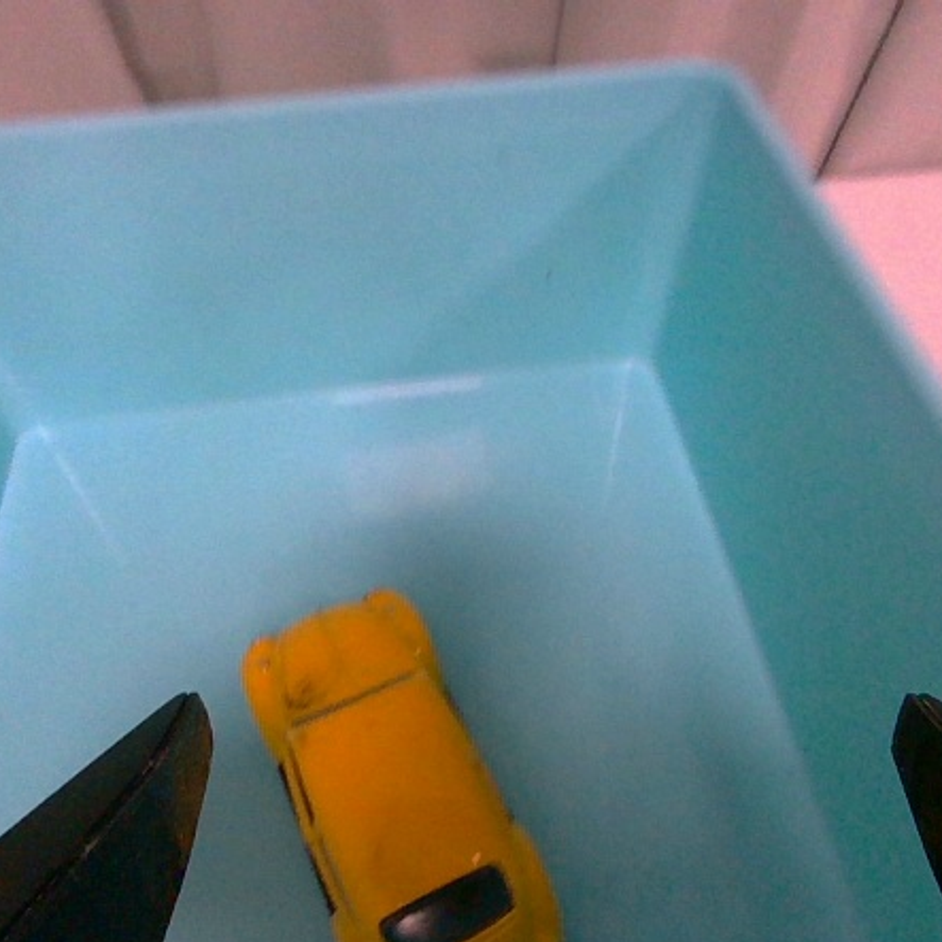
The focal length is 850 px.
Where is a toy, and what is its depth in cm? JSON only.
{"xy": [402, 809], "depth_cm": 17.3}
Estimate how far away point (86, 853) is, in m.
0.073
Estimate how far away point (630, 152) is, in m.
0.243
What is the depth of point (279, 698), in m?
0.197
